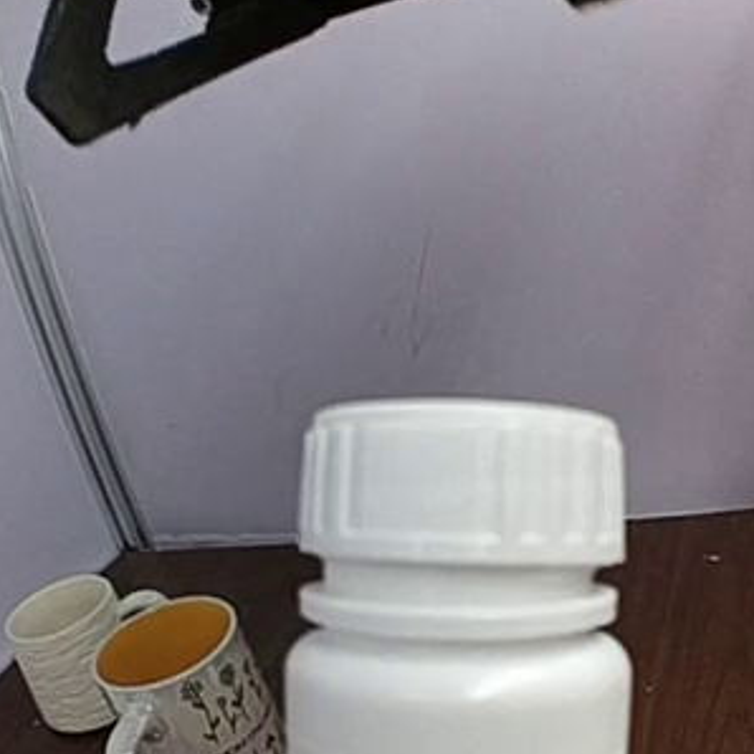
If both were equally far from the lens, would the white cap at x=423, y=482 block more of the view behind it than the mug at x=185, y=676?
Answer: no
Which side of the white cap at x=423, y=482, right or left, should a spoon go if it must sit between the white cap at x=423, y=482 and the mug in the picture?
Answer: left
Would pulling the mug to the left bring it closer to the centre of the photo?
Answer: no
If a label said the white cap at x=423, y=482 is longer than the mug, would the label be inaccurate?
Answer: yes
